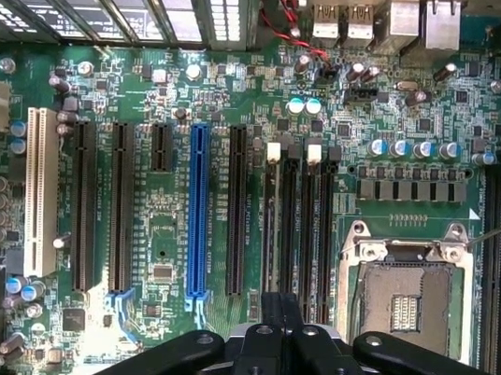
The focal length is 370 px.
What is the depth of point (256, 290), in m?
0.20
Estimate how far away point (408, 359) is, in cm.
9.3
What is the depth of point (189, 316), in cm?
20.2
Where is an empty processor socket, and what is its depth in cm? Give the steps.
Location: (406, 296)
Opposite edges: (337, 287), (471, 293)
Size in pixels = √((471 − 337)² + (293 − 287)²) = 134 px
Actual size ≈ 7.7 cm
Distance from the camera = focal length × actual size / size in pixels = 370 × 7.7 / 134 = 21.3 cm
